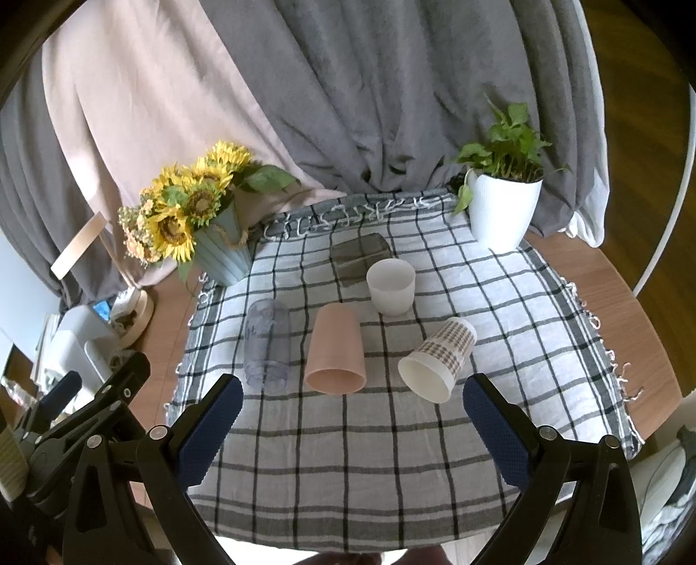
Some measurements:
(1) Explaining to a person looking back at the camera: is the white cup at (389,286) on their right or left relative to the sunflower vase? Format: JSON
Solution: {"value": "left"}
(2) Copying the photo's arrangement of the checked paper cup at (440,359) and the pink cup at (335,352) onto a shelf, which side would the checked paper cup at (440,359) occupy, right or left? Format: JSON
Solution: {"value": "right"}
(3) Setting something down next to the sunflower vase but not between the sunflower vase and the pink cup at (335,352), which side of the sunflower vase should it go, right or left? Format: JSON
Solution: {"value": "left"}
